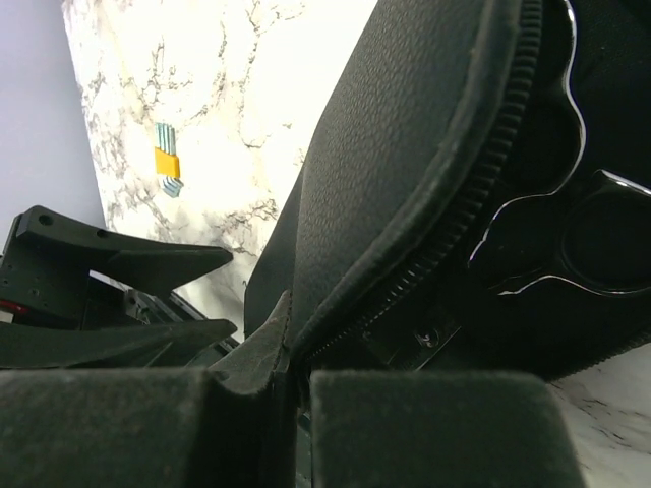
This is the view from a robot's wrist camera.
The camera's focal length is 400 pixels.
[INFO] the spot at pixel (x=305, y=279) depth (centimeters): 9.6
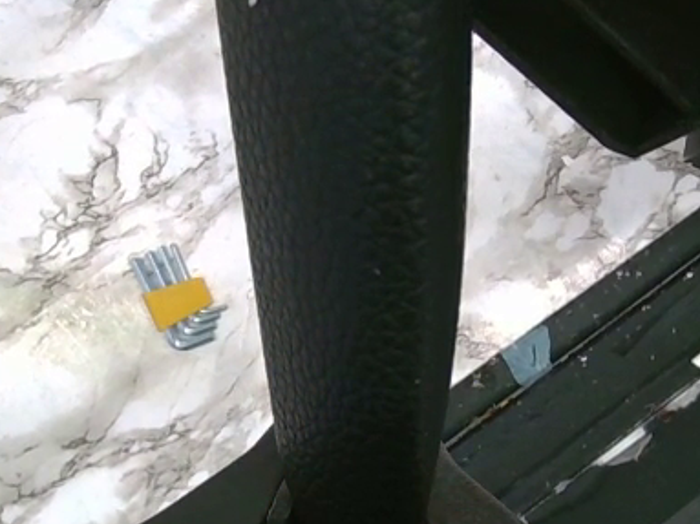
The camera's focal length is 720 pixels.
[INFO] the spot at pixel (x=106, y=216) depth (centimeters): 41.3
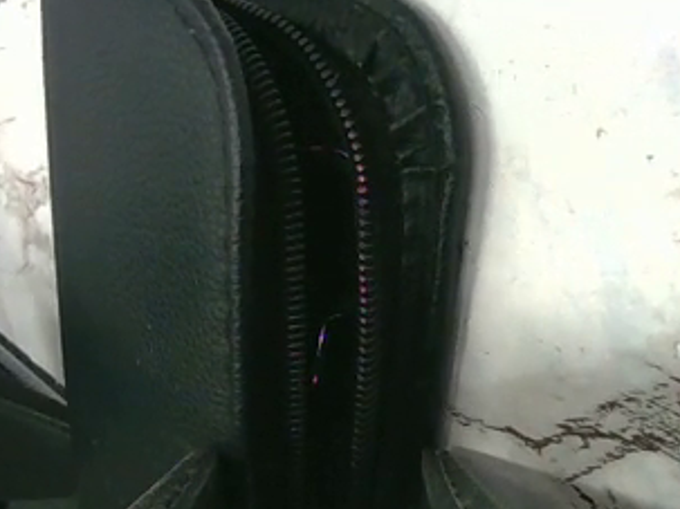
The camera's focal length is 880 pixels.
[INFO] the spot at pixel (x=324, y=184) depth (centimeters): 13.1
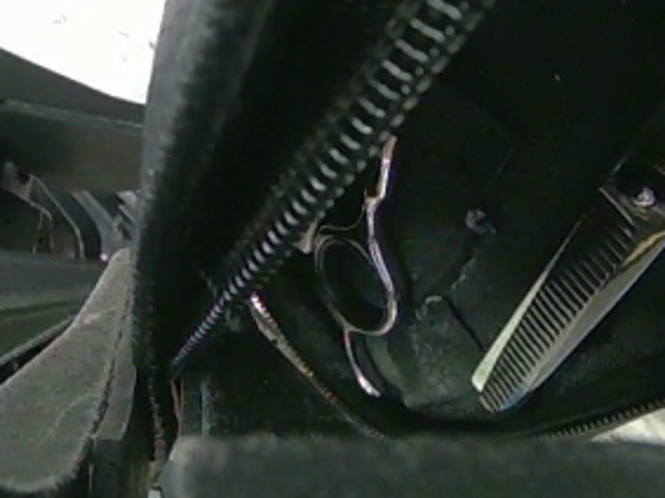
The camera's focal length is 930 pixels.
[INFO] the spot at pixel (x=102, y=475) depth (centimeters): 6.3
